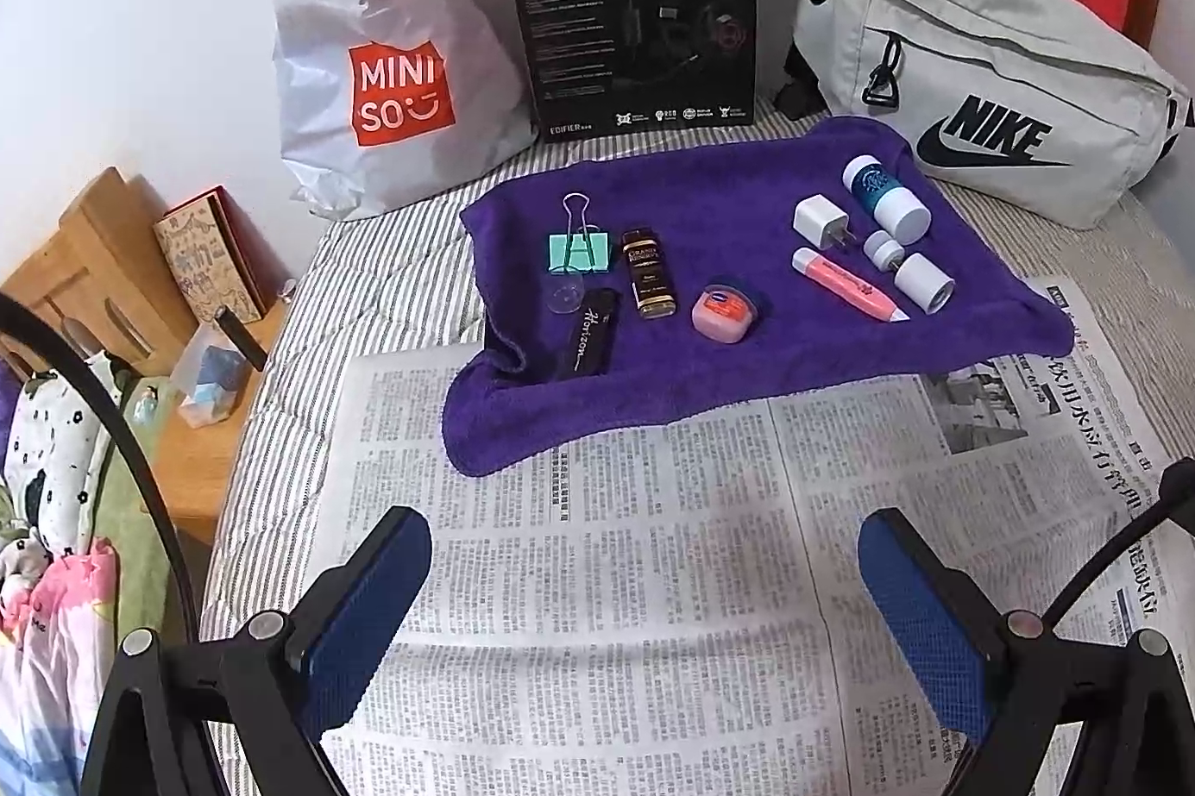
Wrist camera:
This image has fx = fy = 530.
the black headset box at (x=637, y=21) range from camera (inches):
15.4
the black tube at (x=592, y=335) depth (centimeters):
31.2
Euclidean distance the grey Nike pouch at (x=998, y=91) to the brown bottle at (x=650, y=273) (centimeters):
33.3
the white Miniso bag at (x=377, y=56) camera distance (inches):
12.6
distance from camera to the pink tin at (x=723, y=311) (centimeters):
30.3
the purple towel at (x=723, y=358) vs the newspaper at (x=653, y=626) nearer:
newspaper
